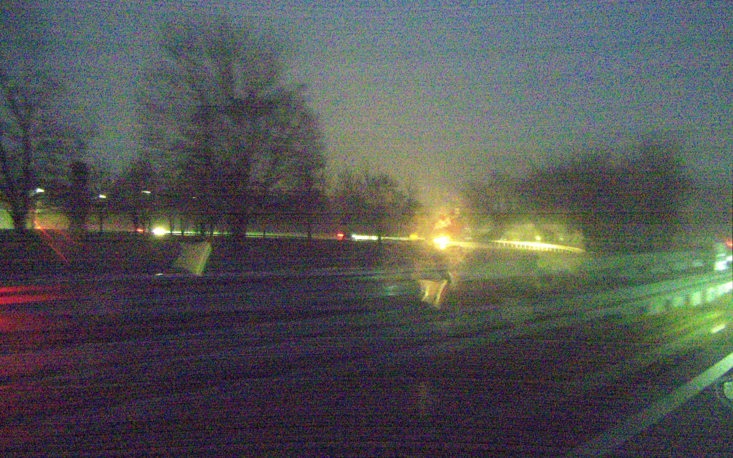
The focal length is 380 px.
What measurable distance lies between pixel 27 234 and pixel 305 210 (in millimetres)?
24115

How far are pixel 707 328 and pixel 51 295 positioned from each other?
949cm

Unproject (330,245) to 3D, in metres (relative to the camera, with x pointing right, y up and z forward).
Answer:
(-4.13, -1.38, 40.26)

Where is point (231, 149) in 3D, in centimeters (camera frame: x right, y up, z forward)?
(-903, 524, 2473)

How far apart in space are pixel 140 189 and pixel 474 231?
203ft

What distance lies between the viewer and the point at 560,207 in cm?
4200

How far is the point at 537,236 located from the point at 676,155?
31.6 metres

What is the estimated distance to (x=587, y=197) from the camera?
132ft

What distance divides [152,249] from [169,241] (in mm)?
10300

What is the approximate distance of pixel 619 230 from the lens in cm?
4518

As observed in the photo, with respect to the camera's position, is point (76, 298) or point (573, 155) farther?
point (573, 155)

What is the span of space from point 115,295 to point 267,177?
2724 cm

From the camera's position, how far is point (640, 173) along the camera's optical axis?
31.5 m

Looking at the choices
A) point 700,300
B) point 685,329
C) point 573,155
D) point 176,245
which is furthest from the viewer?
point 573,155

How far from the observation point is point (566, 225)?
52.3 meters

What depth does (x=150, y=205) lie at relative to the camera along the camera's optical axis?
21112mm

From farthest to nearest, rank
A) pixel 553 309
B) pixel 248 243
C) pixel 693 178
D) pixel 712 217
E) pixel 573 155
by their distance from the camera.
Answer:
1. pixel 573 155
2. pixel 248 243
3. pixel 693 178
4. pixel 712 217
5. pixel 553 309

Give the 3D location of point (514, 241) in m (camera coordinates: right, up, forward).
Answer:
(20.16, -1.27, 52.29)

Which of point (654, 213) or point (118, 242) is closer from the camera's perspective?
point (654, 213)

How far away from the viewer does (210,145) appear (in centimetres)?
2091

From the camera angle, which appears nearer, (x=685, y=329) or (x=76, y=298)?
(x=76, y=298)

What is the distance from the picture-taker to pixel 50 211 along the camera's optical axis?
2288 cm

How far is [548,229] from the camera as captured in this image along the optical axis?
178 feet
